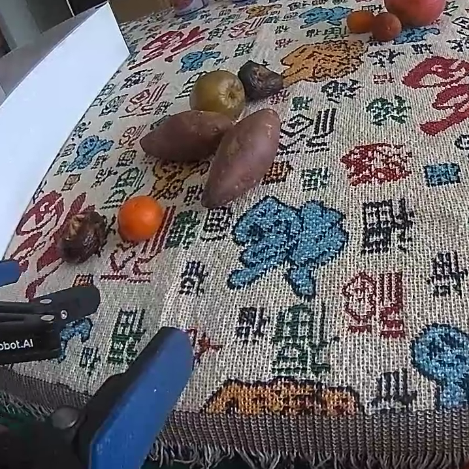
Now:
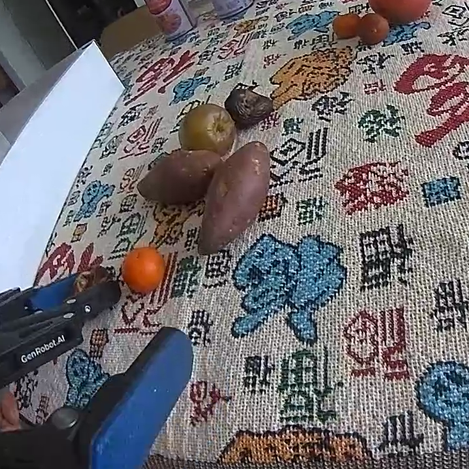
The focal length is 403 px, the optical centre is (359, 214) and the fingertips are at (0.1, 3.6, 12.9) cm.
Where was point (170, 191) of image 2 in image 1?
[174, 148]
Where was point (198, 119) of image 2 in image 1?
[211, 84]
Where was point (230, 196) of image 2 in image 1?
[241, 154]
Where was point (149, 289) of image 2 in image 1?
[142, 238]
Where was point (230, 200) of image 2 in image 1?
[240, 158]
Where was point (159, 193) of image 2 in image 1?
[162, 150]
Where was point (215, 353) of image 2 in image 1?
[208, 303]
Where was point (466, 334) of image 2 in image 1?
[460, 301]
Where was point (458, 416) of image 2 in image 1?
[451, 376]
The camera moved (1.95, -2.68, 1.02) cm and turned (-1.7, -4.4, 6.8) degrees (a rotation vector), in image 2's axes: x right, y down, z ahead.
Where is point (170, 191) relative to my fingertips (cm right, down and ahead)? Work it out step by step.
Match in image 1: (174, 148)
Lens distortion: large, but it has little effect on this depth
With the camera's turn undone = (174, 148) rotated by (1.7, 4.4, -6.8) degrees = (203, 158)
Parallax in x = 203 − 170 = 33 px
Pixels from centre = 203 − 359 = -156 px
Depth = (focal length × move right − pixels from centre × move ahead) ÷ parallax = (403 × 1.95 − (-156) × 1.02) ÷ 33 = (785.85 − (-159.12)) ÷ 33 = 944.97 ÷ 33 = 28.6 cm
Right of the camera ≈ -14.6 cm
Down from the camera ≈ -1.7 cm
Offset = (right, down, depth) − fingertips = (-14.6, -1.7, 28.6) − (0.1, 3.6, 12.9) = (-14.7, -5.3, 15.7) cm
If I closed now, would that point be between the fingertips? no
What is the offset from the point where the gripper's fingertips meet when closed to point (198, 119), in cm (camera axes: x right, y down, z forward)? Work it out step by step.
Match in image 1: (211, 84)
Lens distortion: large, but it has little effect on this depth
With the camera's turn undone = (211, 84) rotated by (1.7, 4.4, -6.8) degrees = (229, 91)
Parallax in x = 229 − 198 = 31 px
Pixels from centre = 229 − 359 = -130 px
Depth = (focal length × move right − pixels from centre × move ahead) ÷ parallax = (403 × 1.95 − (-130) × 1.02) ÷ 31 = (785.85 − (-132.6)) ÷ 31 = 918.45 ÷ 31 = 29.6 cm
Right of the camera ≈ -12.8 cm
Down from the camera ≈ -7.6 cm
Offset = (right, down, depth) − fingertips = (-12.8, -7.6, 29.6) − (0.1, 3.6, 12.9) = (-12.9, -11.2, 16.7) cm
If I closed now, would that point be between the fingertips? no
